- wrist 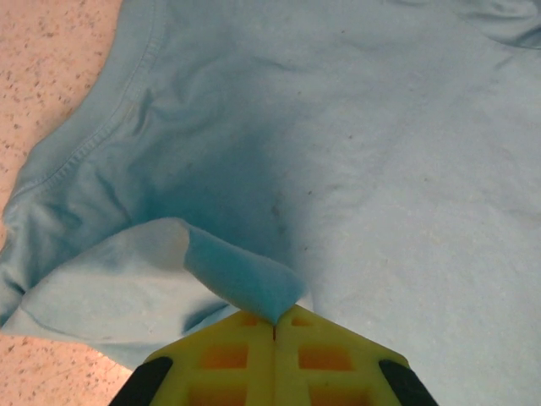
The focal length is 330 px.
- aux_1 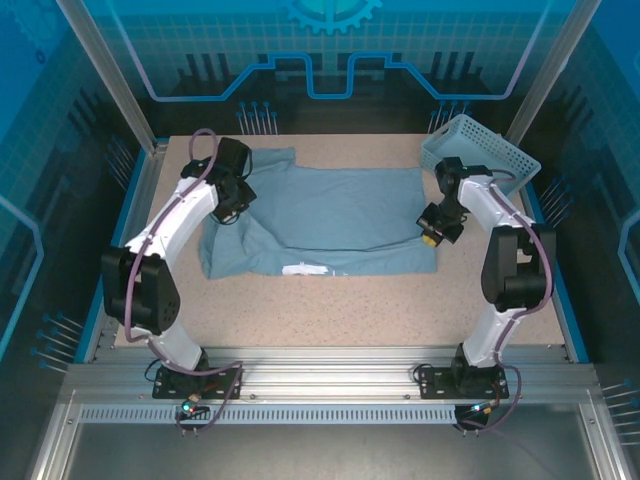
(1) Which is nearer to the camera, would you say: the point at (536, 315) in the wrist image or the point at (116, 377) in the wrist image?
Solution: The point at (116, 377) in the wrist image, I think.
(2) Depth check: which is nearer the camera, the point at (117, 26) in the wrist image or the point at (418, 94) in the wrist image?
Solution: Looks like the point at (117, 26) in the wrist image.
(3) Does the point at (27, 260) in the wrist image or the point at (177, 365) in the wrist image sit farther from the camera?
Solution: My answer is the point at (27, 260) in the wrist image.
